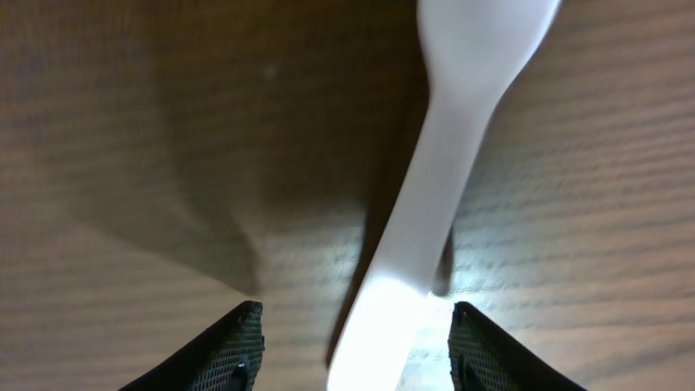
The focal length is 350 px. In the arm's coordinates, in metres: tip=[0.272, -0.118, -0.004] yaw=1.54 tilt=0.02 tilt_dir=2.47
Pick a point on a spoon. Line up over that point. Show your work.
Spoon: at (481, 34)
Going straight down, the gripper lands at: (346, 304)
Gap right in the image: about 0.026 m
Gap up in the image: about 0.071 m
Image right, in the arm's axes = (cos(yaw), sin(yaw)) = (cos(1.54), sin(1.54)) = (0.031, 1.000)
Image up, in the arm's axes = (-sin(yaw), cos(yaw)) = (-1.000, 0.031)
Move = gap right * image right + gap up * image up = 0.026 * (0.031, 1.000) + 0.071 * (-1.000, 0.031) = (-0.070, 0.028) m
New position = tip + move = (0.272, -0.118) + (-0.070, 0.028) = (0.202, -0.090) m
Distance to move = sqrt((-0.070)^2 + 0.028^2) = 0.075 m
Lined up to begin with (within 0.02 m)? 0.075 >= 0.02, so no
